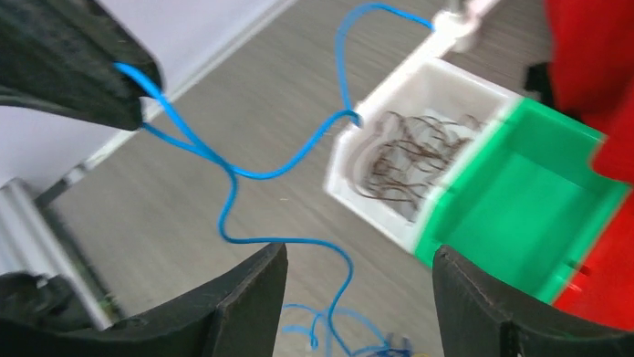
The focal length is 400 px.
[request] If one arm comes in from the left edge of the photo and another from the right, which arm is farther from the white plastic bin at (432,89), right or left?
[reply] left
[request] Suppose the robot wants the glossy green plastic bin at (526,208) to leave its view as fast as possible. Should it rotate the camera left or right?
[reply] left
